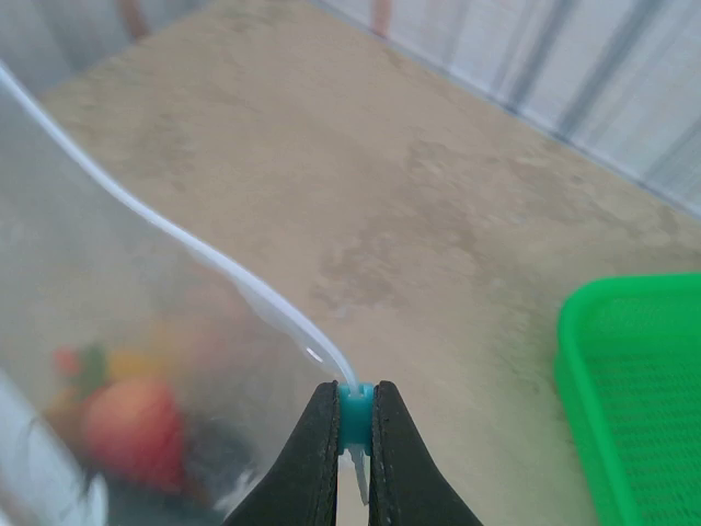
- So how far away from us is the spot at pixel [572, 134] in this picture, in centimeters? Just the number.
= 62.1
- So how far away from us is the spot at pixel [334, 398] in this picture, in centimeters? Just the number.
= 9.1
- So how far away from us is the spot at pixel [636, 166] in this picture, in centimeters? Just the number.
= 58.8
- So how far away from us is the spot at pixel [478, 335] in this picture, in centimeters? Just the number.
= 46.4
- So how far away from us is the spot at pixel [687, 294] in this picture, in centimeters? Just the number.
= 40.1
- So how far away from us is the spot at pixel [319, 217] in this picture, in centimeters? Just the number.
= 52.7
